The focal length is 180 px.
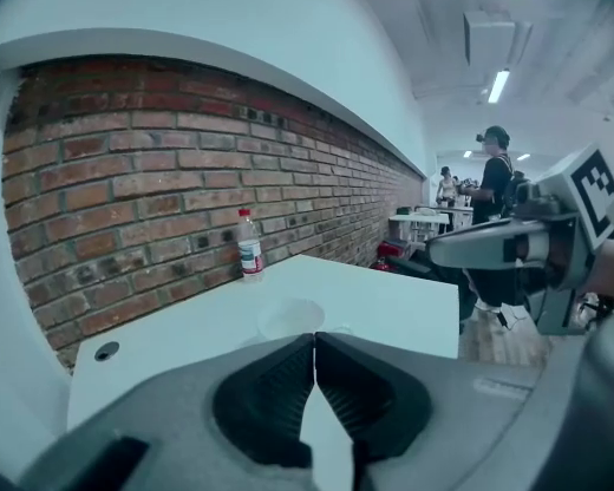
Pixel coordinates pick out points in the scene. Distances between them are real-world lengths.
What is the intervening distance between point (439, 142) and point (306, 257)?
4687mm

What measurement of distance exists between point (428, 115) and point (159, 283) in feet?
16.518

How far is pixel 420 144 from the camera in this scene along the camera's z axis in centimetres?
254.8

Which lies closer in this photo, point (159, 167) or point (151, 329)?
point (151, 329)

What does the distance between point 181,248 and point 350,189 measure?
956 mm

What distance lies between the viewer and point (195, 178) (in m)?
0.435

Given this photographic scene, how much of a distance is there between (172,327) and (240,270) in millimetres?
278

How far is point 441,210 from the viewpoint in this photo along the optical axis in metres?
3.261

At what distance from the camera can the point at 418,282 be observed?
1.475 feet

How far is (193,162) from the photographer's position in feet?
1.385

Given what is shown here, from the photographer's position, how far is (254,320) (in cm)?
36.6

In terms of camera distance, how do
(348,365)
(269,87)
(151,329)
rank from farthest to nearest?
(269,87), (151,329), (348,365)

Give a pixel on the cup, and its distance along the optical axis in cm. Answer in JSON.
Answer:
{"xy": [292, 318], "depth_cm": 27.4}

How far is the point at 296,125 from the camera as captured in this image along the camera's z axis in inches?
27.09

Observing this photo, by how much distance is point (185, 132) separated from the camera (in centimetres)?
39.0

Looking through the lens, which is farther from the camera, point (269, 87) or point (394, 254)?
point (394, 254)

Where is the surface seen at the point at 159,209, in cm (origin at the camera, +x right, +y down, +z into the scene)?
(-37.3, -9.4, 37.6)

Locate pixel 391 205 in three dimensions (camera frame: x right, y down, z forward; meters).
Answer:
(0.908, -0.430, 1.802)
